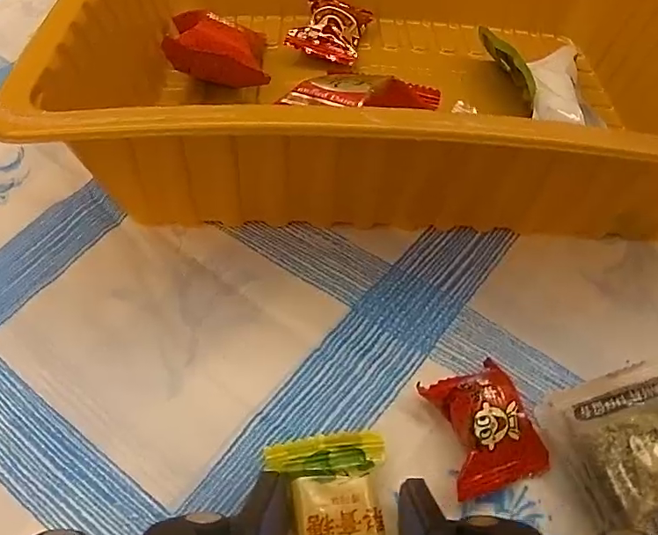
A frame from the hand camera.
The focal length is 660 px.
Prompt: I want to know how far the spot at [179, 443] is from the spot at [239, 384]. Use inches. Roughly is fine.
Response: 1 inch

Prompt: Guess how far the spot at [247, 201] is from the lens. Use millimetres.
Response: 218 millimetres

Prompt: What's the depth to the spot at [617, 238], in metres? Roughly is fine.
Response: 0.24 metres

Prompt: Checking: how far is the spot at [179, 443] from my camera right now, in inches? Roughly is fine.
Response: 7 inches

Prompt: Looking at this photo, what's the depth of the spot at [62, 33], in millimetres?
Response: 203 millimetres

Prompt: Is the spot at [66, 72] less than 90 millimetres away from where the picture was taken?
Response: Nope

